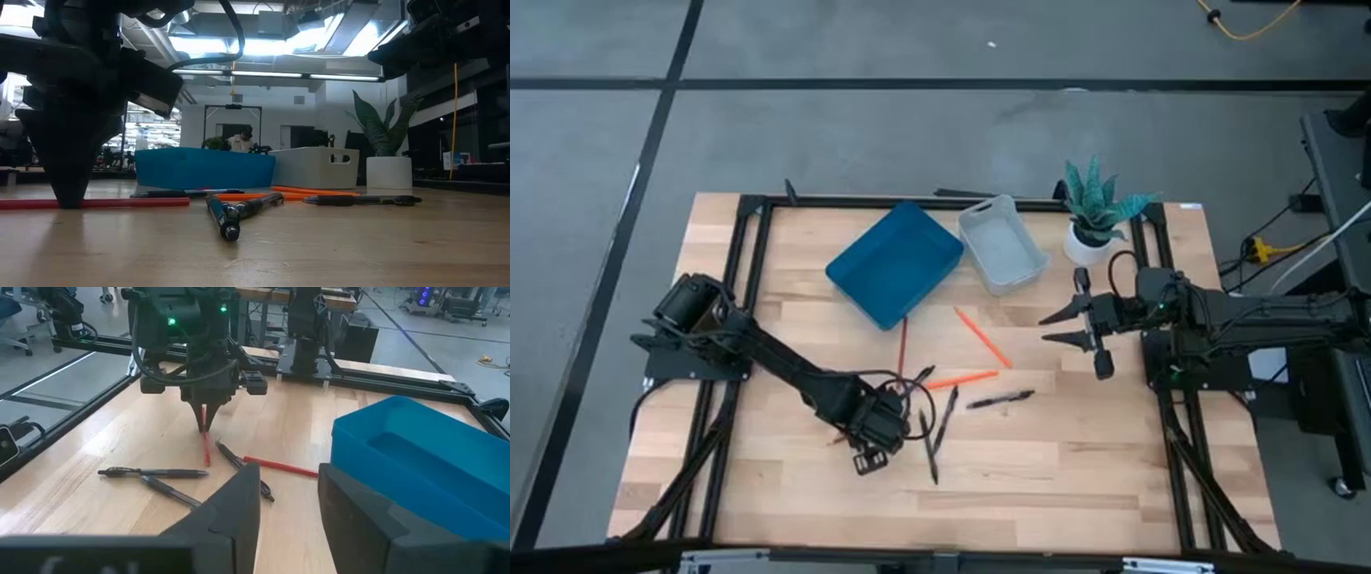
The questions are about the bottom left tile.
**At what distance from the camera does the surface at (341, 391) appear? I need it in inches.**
26.5 inches

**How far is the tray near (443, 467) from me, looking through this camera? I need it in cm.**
45.6 centimeters

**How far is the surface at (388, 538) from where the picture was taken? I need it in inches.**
2.4 inches

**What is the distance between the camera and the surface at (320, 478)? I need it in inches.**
4.0 inches

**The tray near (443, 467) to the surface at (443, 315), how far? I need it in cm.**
569.0 centimeters

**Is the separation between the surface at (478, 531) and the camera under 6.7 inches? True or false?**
false

